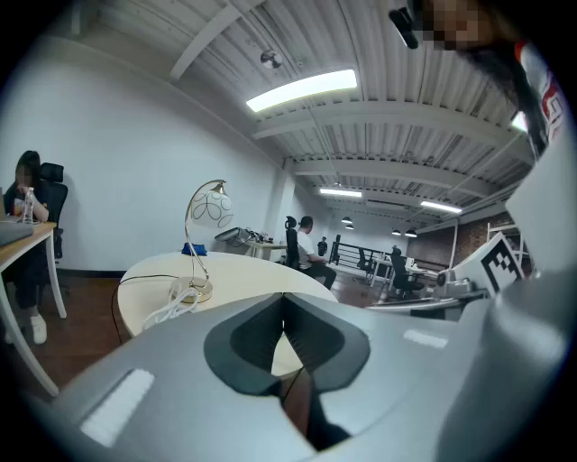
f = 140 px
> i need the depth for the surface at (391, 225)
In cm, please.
410.2 cm
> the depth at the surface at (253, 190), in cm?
272.2 cm
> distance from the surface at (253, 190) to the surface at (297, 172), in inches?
57.2 in
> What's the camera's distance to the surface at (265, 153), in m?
2.716 m
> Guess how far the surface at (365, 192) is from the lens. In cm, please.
408.8 cm
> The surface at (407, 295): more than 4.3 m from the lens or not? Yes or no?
No
